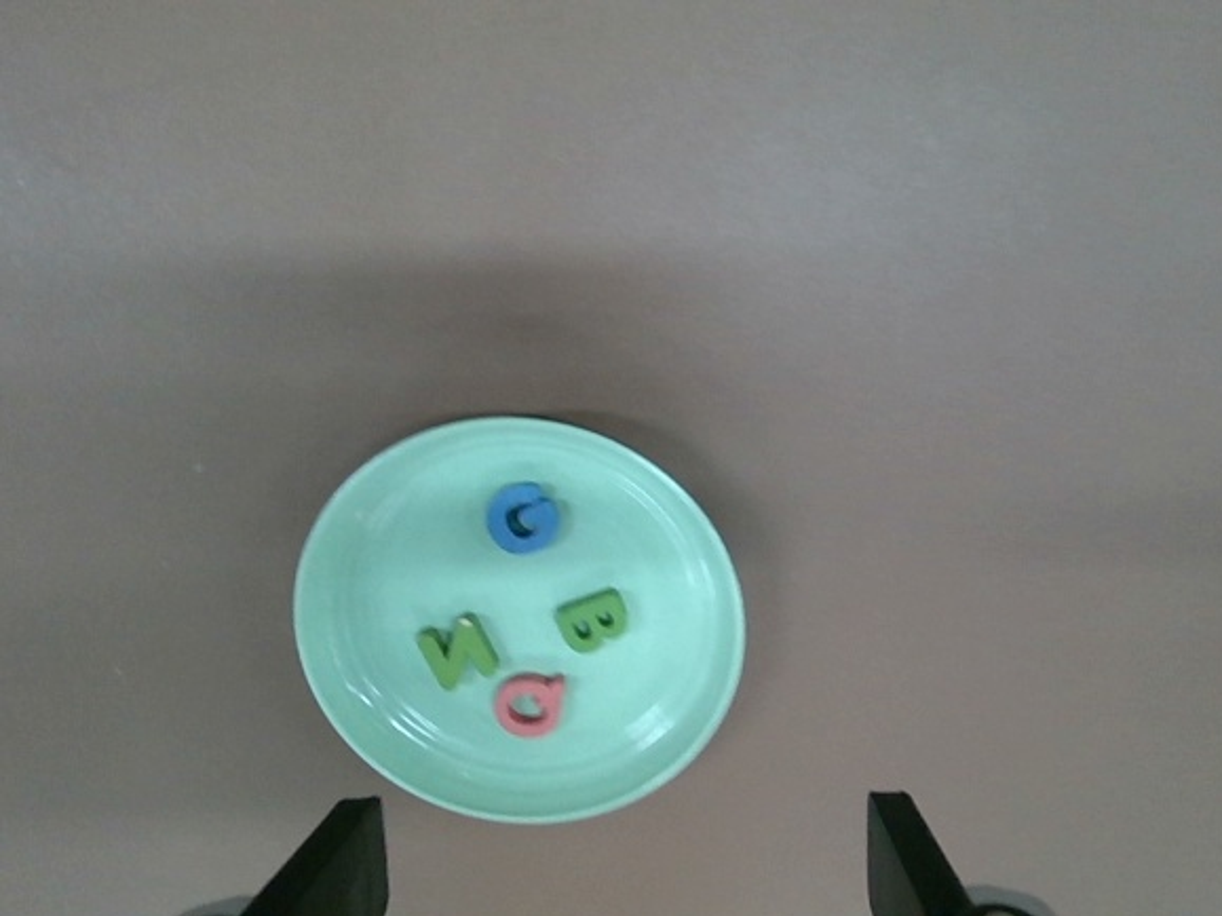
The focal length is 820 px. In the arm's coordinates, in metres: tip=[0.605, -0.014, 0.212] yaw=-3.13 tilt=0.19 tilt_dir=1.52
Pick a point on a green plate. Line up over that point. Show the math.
Green plate: at (402, 558)
Spot straight below the gripper: (655, 504)
Error right in the picture ≈ -0.116 m
Error up in the picture ≈ -0.025 m
Picture right, in the arm's axes = (cos(yaw), sin(yaw)) = (cos(-3.13), sin(-3.13)) = (-1.000, -0.012)
Picture up, in the arm's axes = (-sin(yaw), cos(yaw)) = (0.012, -1.000)
Move = error right · picture right + error up · picture up = -0.116 · (-1.000, -0.012) + (-0.025) · (0.012, -1.000) = (0.116, 0.026) m
New position = tip + move = (0.605, -0.014) + (0.116, 0.026) = (0.721, 0.012) m
Distance to move = √(0.116² + 0.026²) = 0.119 m
Lined up already (within 0.02 m)? 0.119 ≥ 0.02, so no
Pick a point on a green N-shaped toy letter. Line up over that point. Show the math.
Green N-shaped toy letter: at (452, 649)
Spot straight below the gripper: (655, 504)
Error right in the picture ≈ -0.096 m
Error up in the picture ≈ -0.068 m
Picture right, in the arm's axes = (cos(yaw), sin(yaw)) = (cos(-3.13), sin(-3.13)) = (-1.000, -0.012)
Picture up, in the arm's axes = (-sin(yaw), cos(yaw)) = (0.012, -1.000)
Move = error right · picture right + error up · picture up = -0.096 · (-1.000, -0.012) + (-0.068) · (0.012, -1.000) = (0.095, 0.069) m
New position = tip + move = (0.605, -0.014) + (0.095, 0.069) = (0.700, 0.055) m
Distance to move = √(0.095² + 0.069²) = 0.117 m
Lined up already (within 0.02 m)? 0.117 ≥ 0.02, so no
